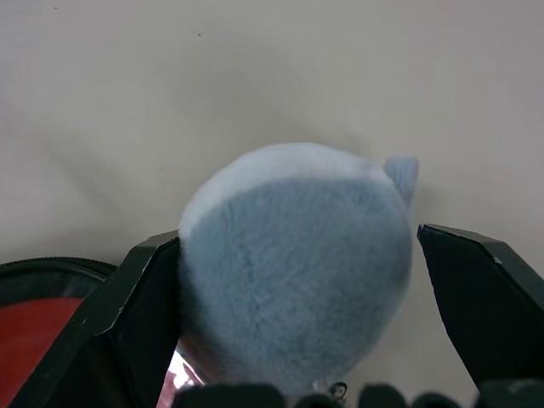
Looking through the camera, the grey fluffy ball at (293,263) is about 3.0 in away.
The nearer to the camera, of the point at (289,273) and the point at (78,269), is the point at (289,273).
The camera is separated from the point at (164,235) by 3.5 in.
The 3D distance between the point at (78,269) and the point at (359,199) comes to 4.2 in.
A straight line from the grey fluffy ball at (293,263) to the point at (345,195) would be 0.8 in long.
The vector from the point at (289,273) to the point at (211,375) has a length of 1.3 in.
The point at (359,199) appears at a camera distance of 3.3 in.
